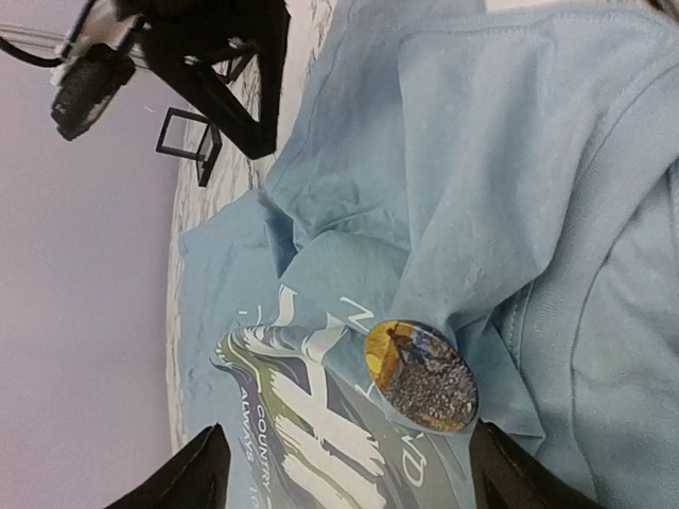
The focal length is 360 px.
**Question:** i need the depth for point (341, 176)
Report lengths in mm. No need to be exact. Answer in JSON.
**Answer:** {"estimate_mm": 201}

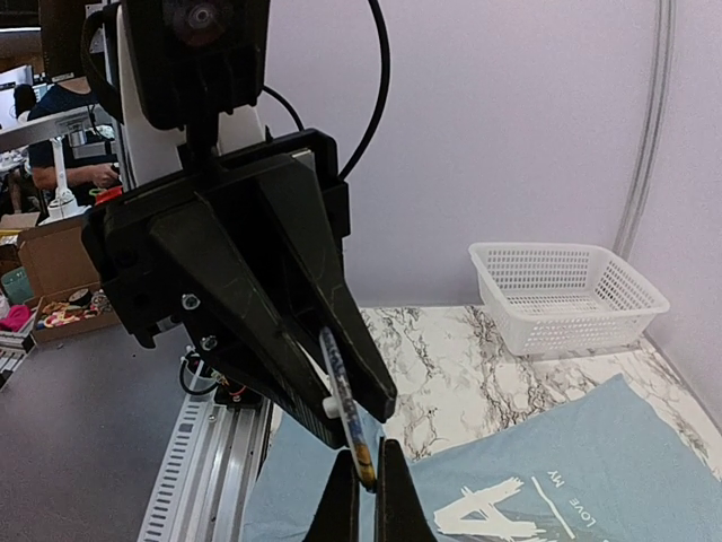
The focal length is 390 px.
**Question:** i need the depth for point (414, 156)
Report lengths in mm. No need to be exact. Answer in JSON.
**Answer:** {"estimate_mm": 660}

